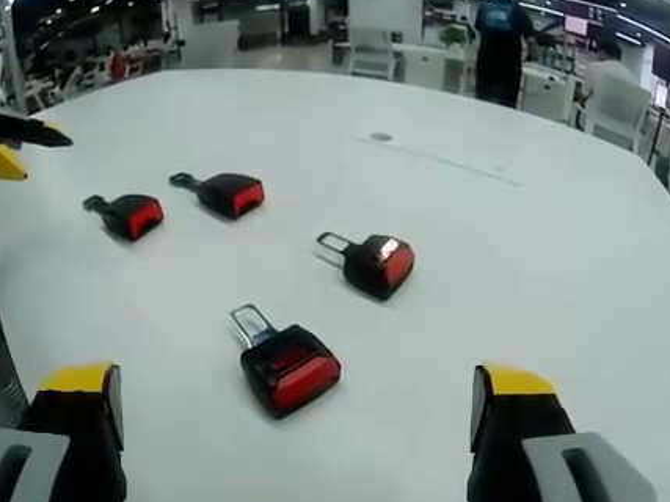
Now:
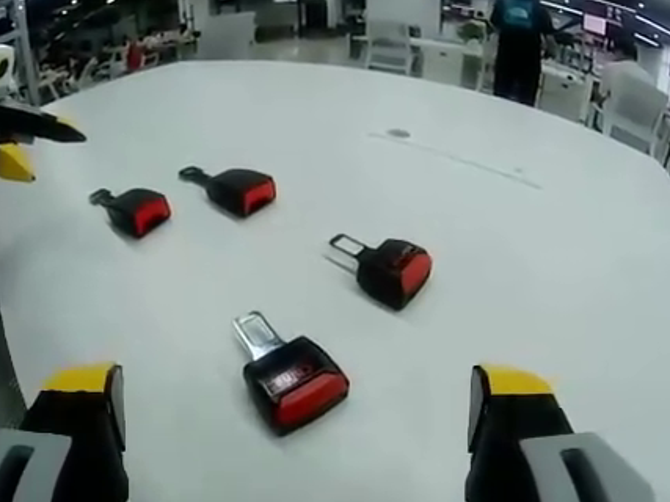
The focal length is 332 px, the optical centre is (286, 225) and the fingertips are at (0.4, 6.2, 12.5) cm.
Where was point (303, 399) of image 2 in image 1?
[298, 381]
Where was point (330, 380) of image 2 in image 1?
[323, 363]
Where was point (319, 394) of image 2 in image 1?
[313, 377]
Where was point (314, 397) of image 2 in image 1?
[309, 380]
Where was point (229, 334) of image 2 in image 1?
[225, 327]
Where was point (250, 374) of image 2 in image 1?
[247, 360]
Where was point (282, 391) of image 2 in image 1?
[279, 375]
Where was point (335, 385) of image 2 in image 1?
[327, 368]
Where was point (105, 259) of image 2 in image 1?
[101, 263]
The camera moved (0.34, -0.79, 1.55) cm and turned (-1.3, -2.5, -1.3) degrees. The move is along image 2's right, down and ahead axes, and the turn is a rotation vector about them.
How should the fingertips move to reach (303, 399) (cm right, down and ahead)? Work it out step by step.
Same point in image 1: (298, 381)
Lens distortion: too large to triangulate
Depth by eye: about 16.6 cm
Right of the camera: about 1.0 cm
Down from the camera: about 9.7 cm
Offset = (right, down, depth) - fingertips = (1.0, 9.7, 16.6) - (0.4, 6.2, 12.5) = (0.6, 3.5, 4.1) cm
Between the fingers? no
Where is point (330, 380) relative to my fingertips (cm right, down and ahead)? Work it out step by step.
Same point in image 1: (323, 363)
Lens distortion: too large to triangulate
Depth by eye: about 17.4 cm
Right of the camera: about 2.5 cm
Down from the camera: about 8.9 cm
Offset = (right, down, depth) - fingertips = (2.5, 8.9, 17.4) - (0.4, 6.2, 12.5) = (2.1, 2.7, 4.9) cm
Between the fingers? no
